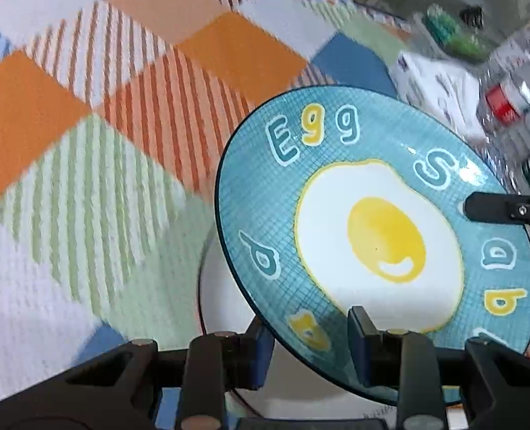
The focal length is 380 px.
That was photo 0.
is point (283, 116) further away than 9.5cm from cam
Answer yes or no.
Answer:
yes
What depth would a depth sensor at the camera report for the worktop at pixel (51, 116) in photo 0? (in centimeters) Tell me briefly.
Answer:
Approximately 28.0cm.
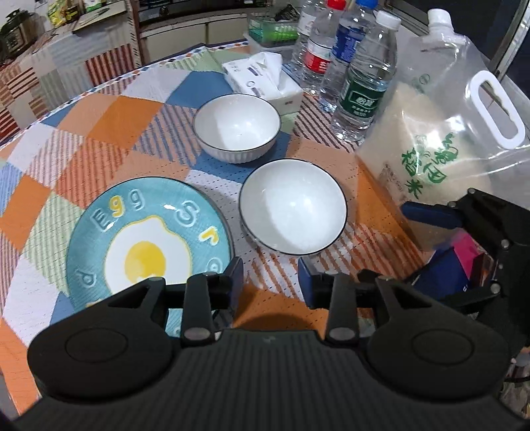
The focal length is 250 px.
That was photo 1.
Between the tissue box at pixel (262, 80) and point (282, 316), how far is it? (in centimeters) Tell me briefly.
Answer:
Somewhere around 35.4cm.
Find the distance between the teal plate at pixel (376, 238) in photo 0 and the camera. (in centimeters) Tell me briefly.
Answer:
Roughly 20.0cm from the viewpoint.
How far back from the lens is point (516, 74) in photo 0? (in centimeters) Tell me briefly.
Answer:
About 42.8cm.
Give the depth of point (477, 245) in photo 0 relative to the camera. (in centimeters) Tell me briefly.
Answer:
20.6cm or so.
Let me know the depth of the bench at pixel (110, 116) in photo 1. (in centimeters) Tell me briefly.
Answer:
Estimated at 38.8cm.
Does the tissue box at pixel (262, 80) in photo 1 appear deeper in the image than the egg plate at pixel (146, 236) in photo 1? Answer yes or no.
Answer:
yes
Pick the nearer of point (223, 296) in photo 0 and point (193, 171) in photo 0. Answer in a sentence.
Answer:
That would be point (223, 296) in photo 0.
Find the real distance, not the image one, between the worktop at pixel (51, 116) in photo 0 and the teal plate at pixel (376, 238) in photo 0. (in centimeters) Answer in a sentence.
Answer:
It's about 27.5cm.
